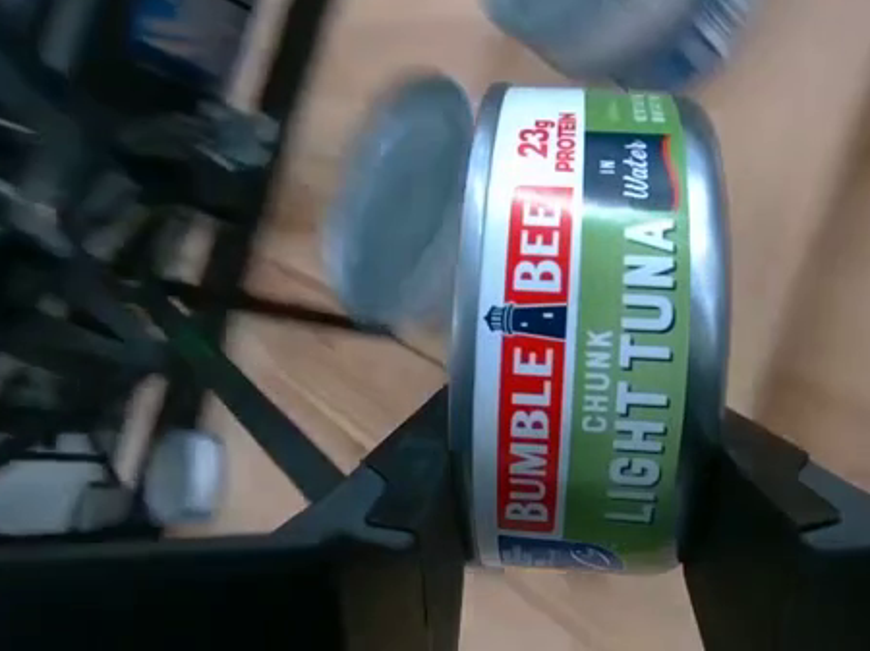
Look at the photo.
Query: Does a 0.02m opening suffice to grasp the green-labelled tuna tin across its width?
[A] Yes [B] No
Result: B
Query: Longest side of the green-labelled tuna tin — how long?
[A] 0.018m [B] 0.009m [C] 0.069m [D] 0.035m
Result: C
